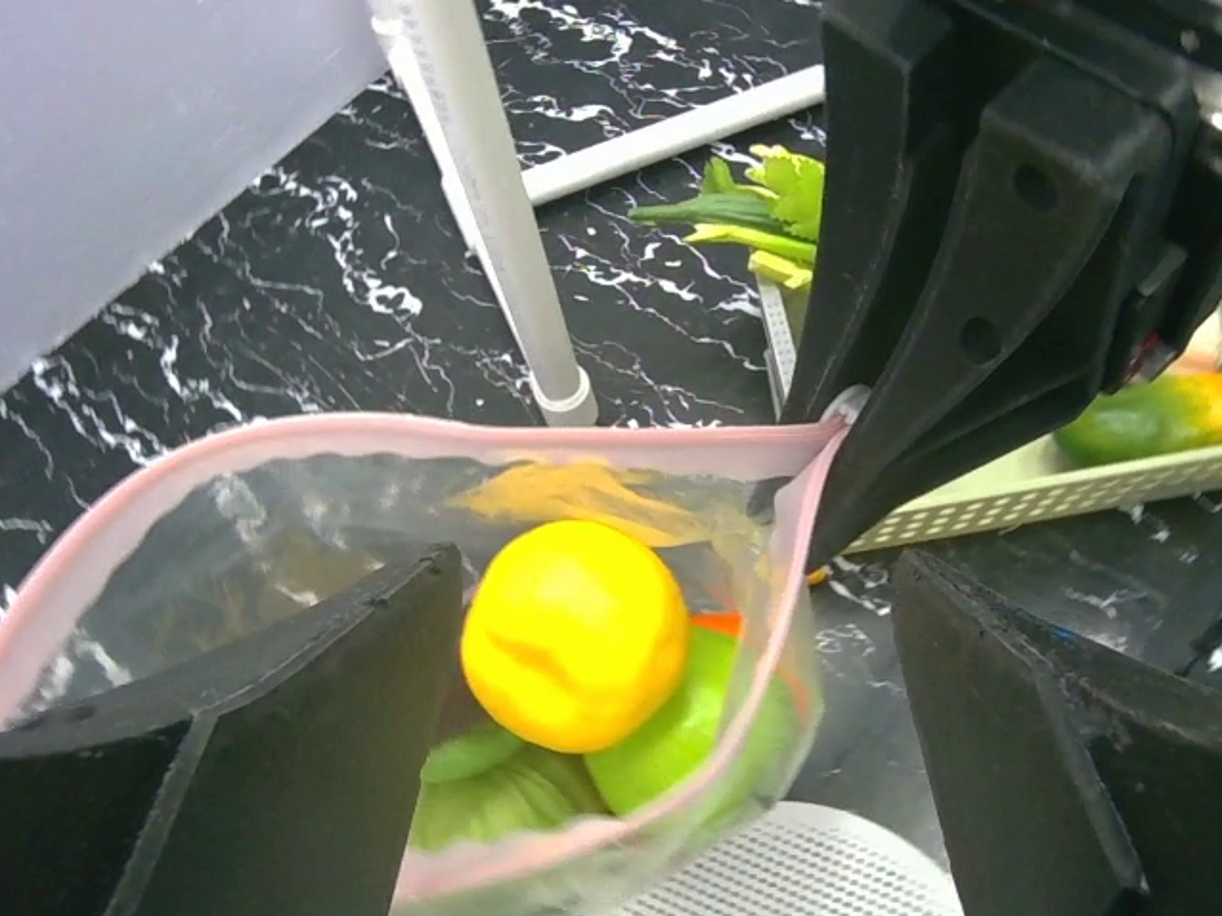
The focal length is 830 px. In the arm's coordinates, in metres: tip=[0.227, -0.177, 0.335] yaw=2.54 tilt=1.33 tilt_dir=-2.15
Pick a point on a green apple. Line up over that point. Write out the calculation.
Green apple: pixel (693, 727)
Where the gripper would land: (705, 706)
Gap right in the picture ~ -0.004 m
Gap up in the picture ~ -0.007 m
Picture right, in the arm's axes = (cos(yaw), sin(yaw)) = (cos(2.54), sin(2.54)) = (-0.824, 0.566)
Picture up, in the arm's axes = (-sin(yaw), cos(yaw)) = (-0.566, -0.824)
Move = gap right * picture right + gap up * picture up = -0.004 * (-0.824, 0.566) + (-0.007) * (-0.566, -0.824) = (0.007, 0.004) m
Goal = tip + move = (0.227, -0.177) + (0.007, 0.004) = (0.234, -0.173) m
Distance to move = sqrt(0.007**2 + 0.004**2) = 0.008 m
Lined up before moving (within 0.02 m)? 0.008 < 0.02, so yes
